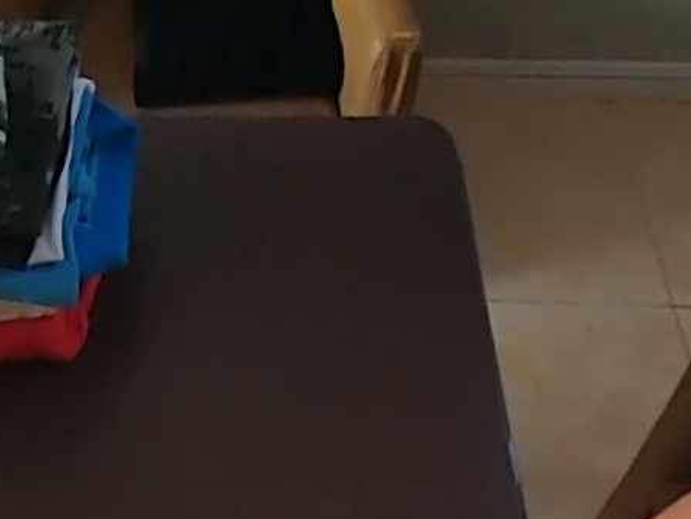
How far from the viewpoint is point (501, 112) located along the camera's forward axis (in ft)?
7.263

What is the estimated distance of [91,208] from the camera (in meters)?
0.726

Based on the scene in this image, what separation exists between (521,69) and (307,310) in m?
1.492

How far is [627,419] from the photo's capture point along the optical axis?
171.8 cm

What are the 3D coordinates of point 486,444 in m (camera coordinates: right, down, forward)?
(0.129, 0.174, 0.865)

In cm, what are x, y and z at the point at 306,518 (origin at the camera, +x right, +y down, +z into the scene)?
(-4.3, 26.3, 91.0)

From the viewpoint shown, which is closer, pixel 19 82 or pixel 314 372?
pixel 19 82

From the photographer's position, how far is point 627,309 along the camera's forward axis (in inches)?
74.30

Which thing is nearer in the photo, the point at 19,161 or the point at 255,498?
the point at 19,161

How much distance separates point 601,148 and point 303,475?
5.234ft

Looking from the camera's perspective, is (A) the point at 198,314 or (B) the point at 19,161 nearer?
(B) the point at 19,161

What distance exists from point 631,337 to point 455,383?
3.551 feet

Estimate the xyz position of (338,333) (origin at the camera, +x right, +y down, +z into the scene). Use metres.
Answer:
(-0.010, 0.074, 0.891)

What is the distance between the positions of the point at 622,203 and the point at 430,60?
0.591m

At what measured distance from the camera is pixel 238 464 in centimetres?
92.1

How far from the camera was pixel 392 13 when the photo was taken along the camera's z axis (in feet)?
4.349

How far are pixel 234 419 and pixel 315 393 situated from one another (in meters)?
0.091

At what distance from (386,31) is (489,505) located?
0.721 metres

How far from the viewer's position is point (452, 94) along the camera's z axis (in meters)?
2.191

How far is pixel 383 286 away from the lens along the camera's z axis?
0.878 m

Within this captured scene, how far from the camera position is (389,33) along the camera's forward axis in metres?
1.309
